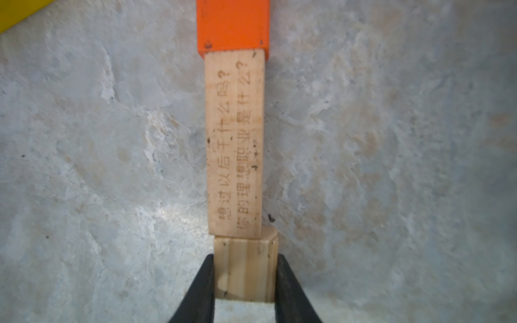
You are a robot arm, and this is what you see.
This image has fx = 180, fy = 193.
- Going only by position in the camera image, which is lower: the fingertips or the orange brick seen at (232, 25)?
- The fingertips
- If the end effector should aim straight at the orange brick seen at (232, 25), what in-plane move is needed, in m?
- Left by 0.007 metres, up by 0.101 metres
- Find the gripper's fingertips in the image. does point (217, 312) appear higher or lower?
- Lower
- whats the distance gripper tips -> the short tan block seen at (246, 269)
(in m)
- Approximately 0.012 metres
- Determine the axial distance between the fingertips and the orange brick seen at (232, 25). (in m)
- Approximately 0.024 metres
